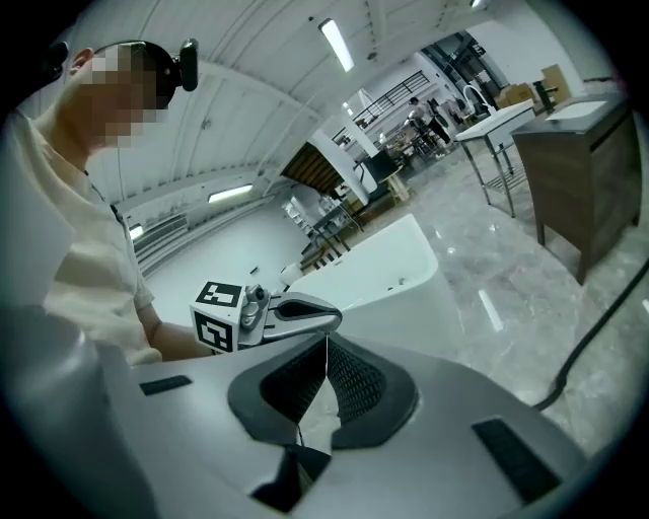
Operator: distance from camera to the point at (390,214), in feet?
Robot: 10.1 ft
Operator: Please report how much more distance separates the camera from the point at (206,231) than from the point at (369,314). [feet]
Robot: 7.9 ft
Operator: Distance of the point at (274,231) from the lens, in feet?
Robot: 16.1 ft
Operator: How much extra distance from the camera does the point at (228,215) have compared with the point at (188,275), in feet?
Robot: 3.0 ft
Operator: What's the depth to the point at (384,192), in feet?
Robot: 11.9 ft
